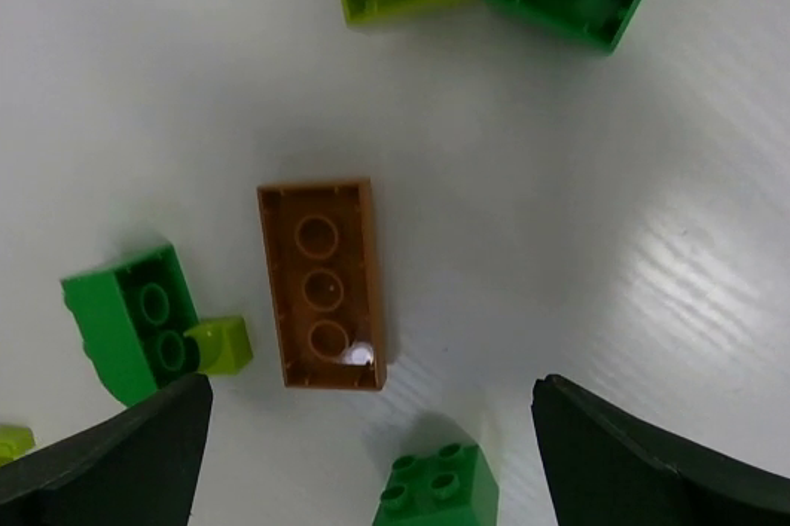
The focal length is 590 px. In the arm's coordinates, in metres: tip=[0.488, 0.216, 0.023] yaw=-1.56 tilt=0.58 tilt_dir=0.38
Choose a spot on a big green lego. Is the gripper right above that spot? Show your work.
Big green lego: pixel (435, 520)
Going straight down, the gripper lands at: (399, 332)
Error right in the picture ≈ 0.017 m
Error up in the picture ≈ -0.045 m
Picture right, in the arm's axes = (cos(yaw), sin(yaw)) = (cos(-1.56), sin(-1.56)) = (0.011, -1.000)
Picture up, in the arm's axes = (-sin(yaw), cos(yaw)) = (1.000, 0.011)
Move = error right * picture right + error up * picture up = 0.017 * (0.011, -1.000) + (-0.045) * (1.000, 0.011) = (-0.045, -0.017) m
Target = tip + move = (0.488, 0.216) + (-0.045, -0.017) = (0.443, 0.199) m
Length of the move = sqrt((-0.045)^2 + (-0.017)^2) = 0.048 m
Lined up (within 0.02 m)? 0.048 >= 0.02, so no
